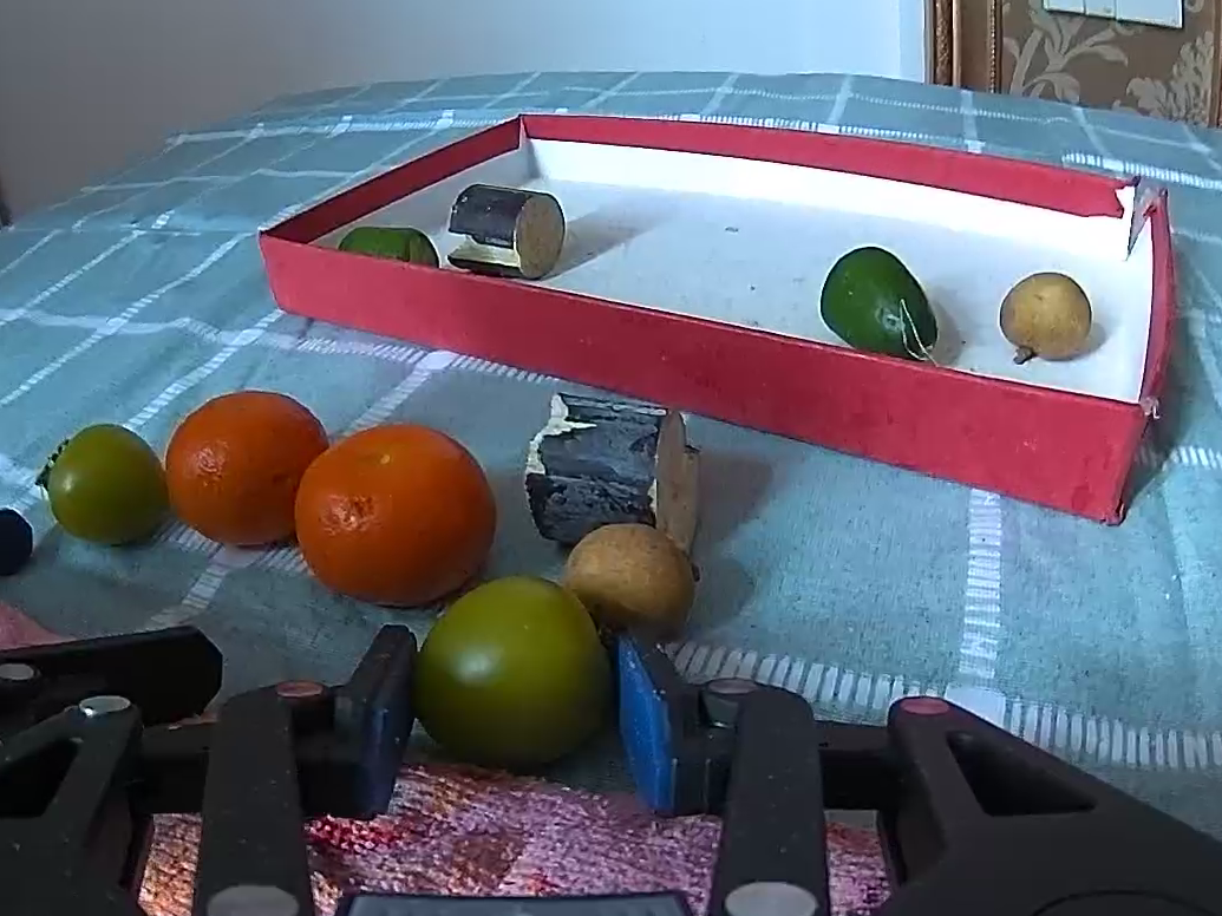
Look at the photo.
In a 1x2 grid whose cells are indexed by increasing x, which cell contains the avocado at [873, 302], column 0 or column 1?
column 1
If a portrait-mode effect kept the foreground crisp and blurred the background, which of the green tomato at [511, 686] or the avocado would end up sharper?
the green tomato
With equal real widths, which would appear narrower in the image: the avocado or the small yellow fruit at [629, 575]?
the avocado
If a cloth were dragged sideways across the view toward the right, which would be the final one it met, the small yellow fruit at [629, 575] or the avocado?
the avocado
